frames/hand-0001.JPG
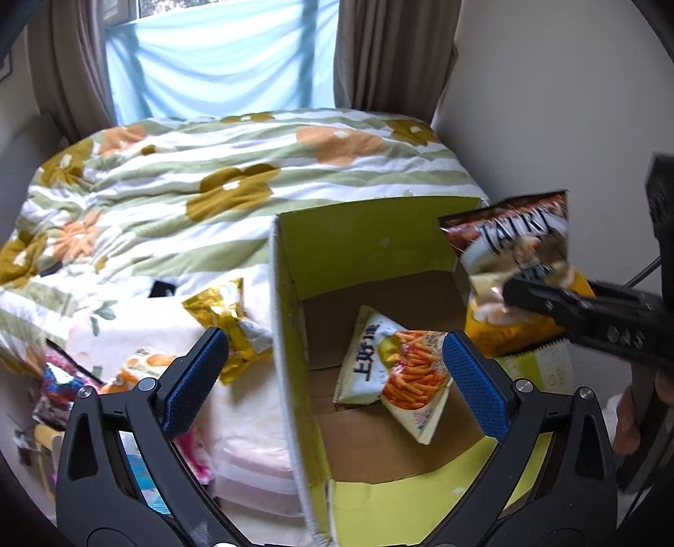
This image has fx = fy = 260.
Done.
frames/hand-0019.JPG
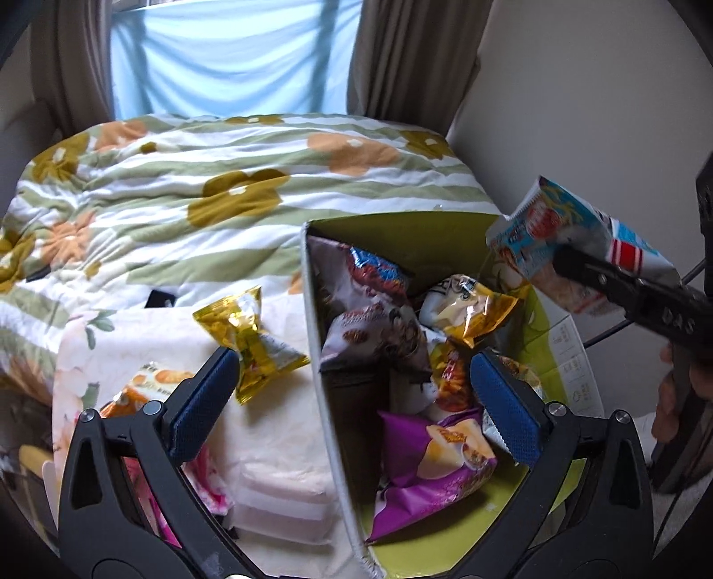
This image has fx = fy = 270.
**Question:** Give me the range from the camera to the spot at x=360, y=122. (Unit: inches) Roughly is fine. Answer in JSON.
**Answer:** {"result_in": 42}

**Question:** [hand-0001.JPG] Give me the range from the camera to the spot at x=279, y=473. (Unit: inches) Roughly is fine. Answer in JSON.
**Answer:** {"result_in": 8}

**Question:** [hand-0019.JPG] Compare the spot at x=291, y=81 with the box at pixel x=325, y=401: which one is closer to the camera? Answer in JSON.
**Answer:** {"result": "box at pixel x=325, y=401"}

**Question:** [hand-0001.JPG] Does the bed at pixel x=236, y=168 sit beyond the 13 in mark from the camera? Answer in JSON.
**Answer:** {"result": true}

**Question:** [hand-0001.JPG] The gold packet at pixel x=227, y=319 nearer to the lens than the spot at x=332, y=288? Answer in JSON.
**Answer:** {"result": true}

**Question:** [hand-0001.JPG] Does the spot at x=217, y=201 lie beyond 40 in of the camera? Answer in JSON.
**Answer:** {"result": false}

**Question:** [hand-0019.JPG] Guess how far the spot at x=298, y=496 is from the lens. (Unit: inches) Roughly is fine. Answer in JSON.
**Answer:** {"result_in": 7}

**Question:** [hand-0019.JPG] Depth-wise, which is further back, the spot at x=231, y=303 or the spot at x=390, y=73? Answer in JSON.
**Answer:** {"result": "spot at x=390, y=73"}

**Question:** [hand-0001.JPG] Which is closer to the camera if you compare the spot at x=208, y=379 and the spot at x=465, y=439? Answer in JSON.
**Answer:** {"result": "spot at x=208, y=379"}

